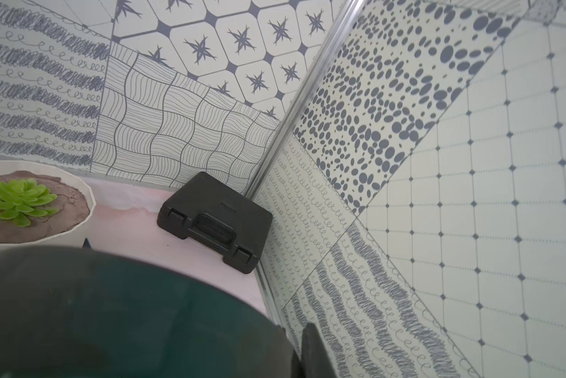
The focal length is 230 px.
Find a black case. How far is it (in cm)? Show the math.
Location: (205, 212)
Opposite edges: (173, 194), (264, 244)
Span in the image = sqrt((264 - 173)^2 + (244 - 194)^2) = 104 px
Actual span: about 22.7 cm
Distance from the camera = focal length * actual span / span in the image = 230 * 22.7 / 104 = 50.2 cm
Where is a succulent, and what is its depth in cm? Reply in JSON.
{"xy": [19, 198], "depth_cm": 26.9}
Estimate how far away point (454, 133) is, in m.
0.342
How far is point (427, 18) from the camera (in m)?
0.399
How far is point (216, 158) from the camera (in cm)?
64.5
